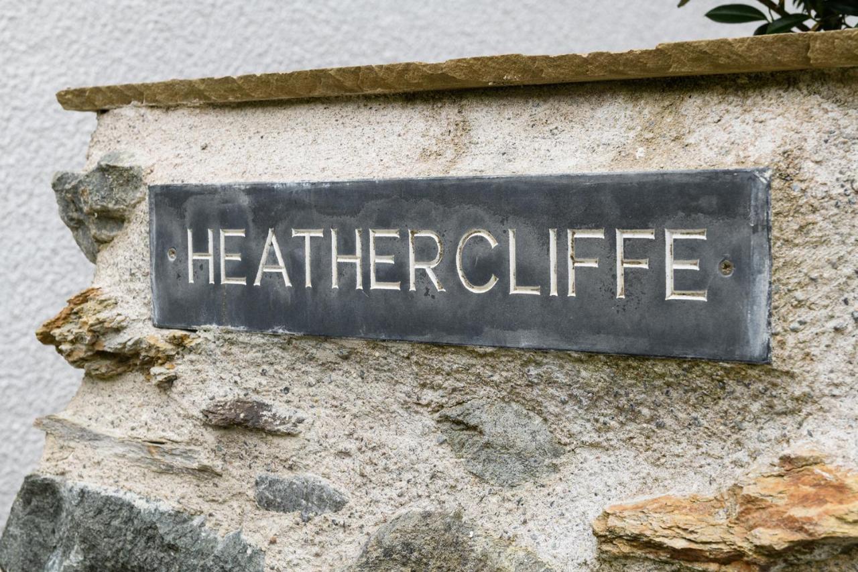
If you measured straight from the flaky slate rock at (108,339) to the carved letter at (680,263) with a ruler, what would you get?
around 53.5 centimeters
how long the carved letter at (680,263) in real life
around 4.9 centimeters
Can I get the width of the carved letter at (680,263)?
around 2.5 centimeters
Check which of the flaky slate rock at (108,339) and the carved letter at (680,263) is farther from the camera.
the flaky slate rock
